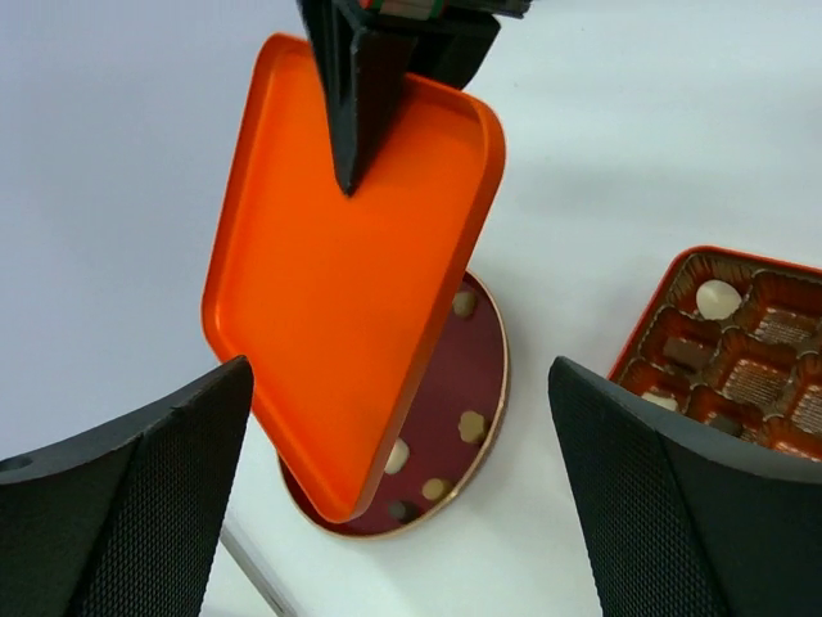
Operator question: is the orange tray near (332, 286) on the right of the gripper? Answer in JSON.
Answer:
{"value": false}
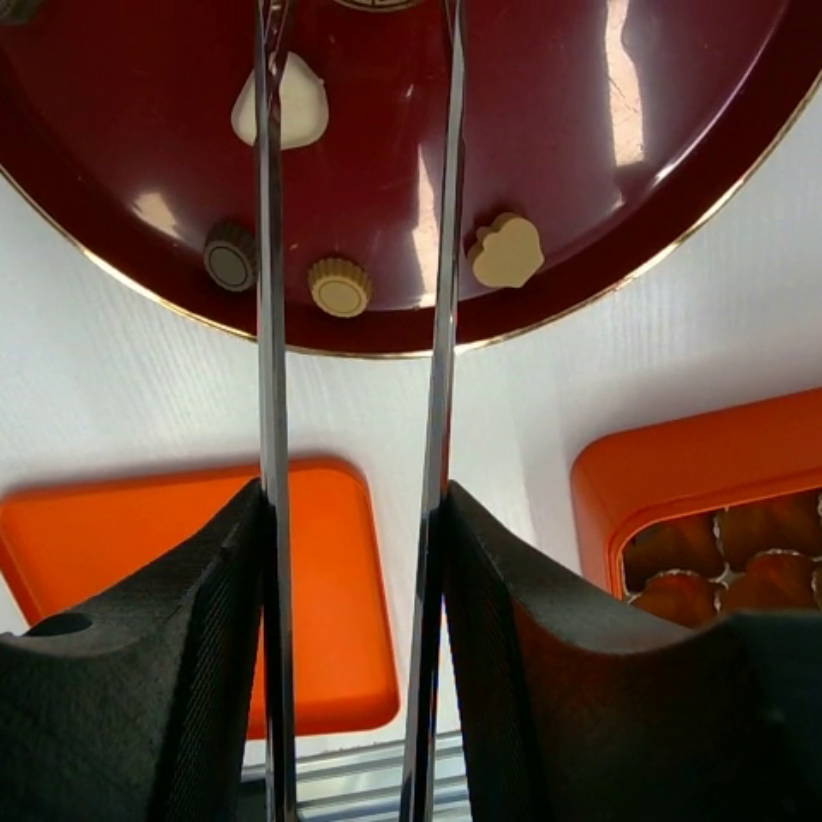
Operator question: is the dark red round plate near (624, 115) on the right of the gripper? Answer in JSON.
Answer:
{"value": true}
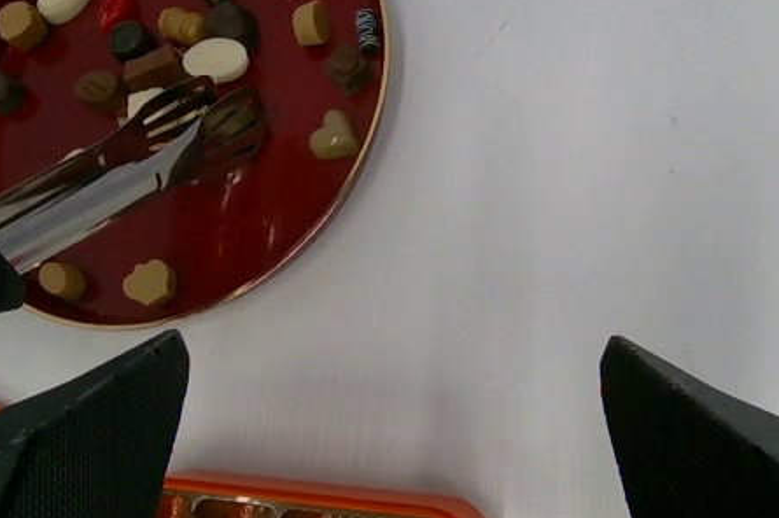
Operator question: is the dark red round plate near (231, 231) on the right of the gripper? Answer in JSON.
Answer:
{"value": false}
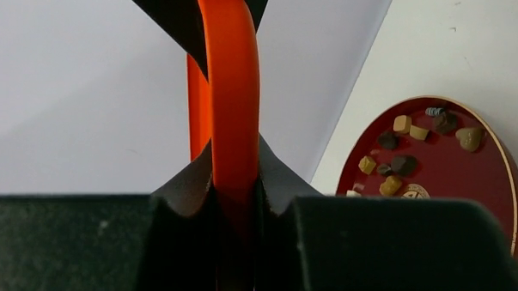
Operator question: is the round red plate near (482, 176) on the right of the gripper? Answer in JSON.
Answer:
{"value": true}
